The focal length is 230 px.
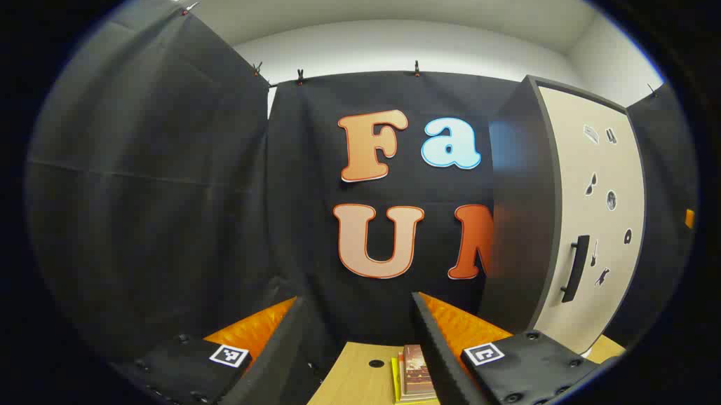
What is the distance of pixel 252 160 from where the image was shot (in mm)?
761

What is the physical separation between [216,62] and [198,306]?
852 mm

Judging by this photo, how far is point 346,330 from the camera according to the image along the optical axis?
86.4 cm

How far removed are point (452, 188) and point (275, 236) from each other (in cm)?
70.6

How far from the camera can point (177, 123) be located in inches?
15.49

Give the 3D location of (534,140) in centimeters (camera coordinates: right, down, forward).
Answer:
(36.3, -14.3, 34.3)

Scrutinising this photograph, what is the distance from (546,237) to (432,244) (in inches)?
18.86

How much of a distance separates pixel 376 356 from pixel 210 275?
702 millimetres

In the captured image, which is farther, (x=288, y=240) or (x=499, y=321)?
(x=288, y=240)

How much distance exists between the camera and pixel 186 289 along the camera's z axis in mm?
400

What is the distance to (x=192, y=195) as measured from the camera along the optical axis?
47.1 centimetres

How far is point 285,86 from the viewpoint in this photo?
0.925 meters

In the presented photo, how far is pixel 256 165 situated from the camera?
31.04 inches

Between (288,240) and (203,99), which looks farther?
(288,240)

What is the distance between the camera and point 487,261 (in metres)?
0.706

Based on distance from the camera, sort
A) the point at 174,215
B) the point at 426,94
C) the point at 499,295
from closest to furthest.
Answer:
the point at 174,215
the point at 499,295
the point at 426,94

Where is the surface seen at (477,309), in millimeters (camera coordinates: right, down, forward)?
(463, 483, 704)

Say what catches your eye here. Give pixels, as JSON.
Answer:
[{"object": "dark vertical handle", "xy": [576, 268]}, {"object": "cabinet door", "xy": [600, 222]}, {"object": "wooden worktop", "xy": [358, 404]}]
